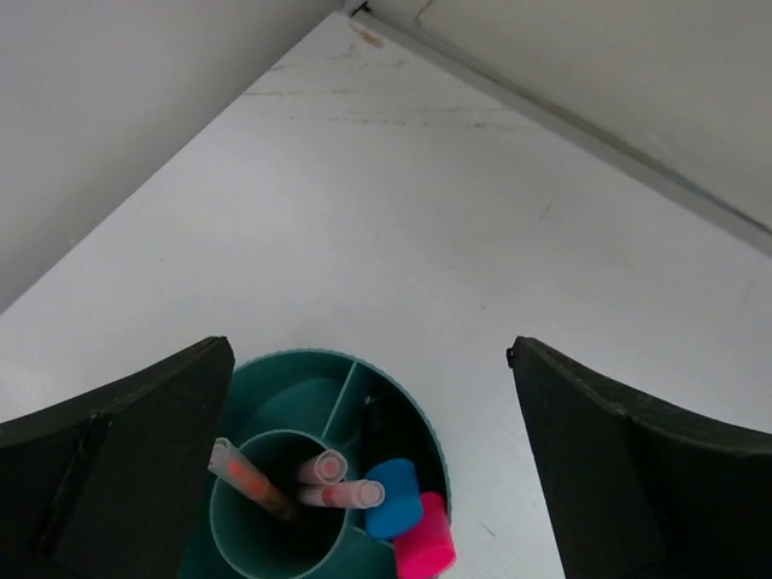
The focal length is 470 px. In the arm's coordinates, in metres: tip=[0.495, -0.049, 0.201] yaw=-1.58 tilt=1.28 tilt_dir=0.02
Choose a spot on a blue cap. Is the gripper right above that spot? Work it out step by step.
Blue cap: at (401, 512)
Where the gripper would land: (400, 408)
Offset right in the picture: about 0.003 m
Offset up in the picture: about -0.050 m
Picture right, in the arm's axes = (cos(yaw), sin(yaw)) = (cos(-1.58), sin(-1.58)) = (-0.009, -1.000)
Picture up, in the arm's axes = (-sin(yaw), cos(yaw)) = (1.000, -0.009)
Move = offset right * picture right + offset up * picture up = 0.003 * (-0.009, -1.000) + (-0.050) * (1.000, -0.009) = (-0.050, -0.003) m
Target = tip + move = (0.495, -0.049) + (-0.050, -0.003) = (0.445, -0.052) m
Length of the move = sqrt((-0.050)^2 + (-0.003)^2) = 0.050 m
Lined up (within 0.02 m)? 0.050 >= 0.02, so no
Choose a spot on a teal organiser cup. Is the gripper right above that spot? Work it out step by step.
Teal organiser cup: at (296, 403)
Where the gripper would land: (400, 408)
Offset right in the picture: about -0.074 m
Offset up in the picture: about 0.012 m
Picture right, in the arm's axes = (cos(yaw), sin(yaw)) = (cos(-1.58), sin(-1.58)) = (-0.009, -1.000)
Picture up, in the arm's axes = (-sin(yaw), cos(yaw)) = (1.000, -0.009)
Move = offset right * picture right + offset up * picture up = -0.074 * (-0.009, -1.000) + 0.012 * (1.000, -0.009) = (0.013, 0.074) m
Target = tip + move = (0.495, -0.049) + (0.013, 0.074) = (0.508, 0.025) m
Length of the move = sqrt(0.013^2 + 0.074^2) = 0.075 m
Lined up (within 0.02 m)? 0.075 >= 0.02, so no
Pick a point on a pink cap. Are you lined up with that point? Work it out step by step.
Pink cap: at (425, 549)
Where the gripper would land: (400, 408)
Offset right in the picture: about 0.013 m
Offset up in the picture: about -0.065 m
Picture right, in the arm's axes = (cos(yaw), sin(yaw)) = (cos(-1.58), sin(-1.58)) = (-0.009, -1.000)
Picture up, in the arm's axes = (-sin(yaw), cos(yaw)) = (1.000, -0.009)
Move = offset right * picture right + offset up * picture up = 0.013 * (-0.009, -1.000) + (-0.065) * (1.000, -0.009) = (-0.065, -0.012) m
Target = tip + move = (0.495, -0.049) + (-0.065, -0.012) = (0.430, -0.061) m
Length of the move = sqrt((-0.065)^2 + (-0.012)^2) = 0.066 m
Lined up (within 0.02 m)? 0.066 >= 0.02, so no
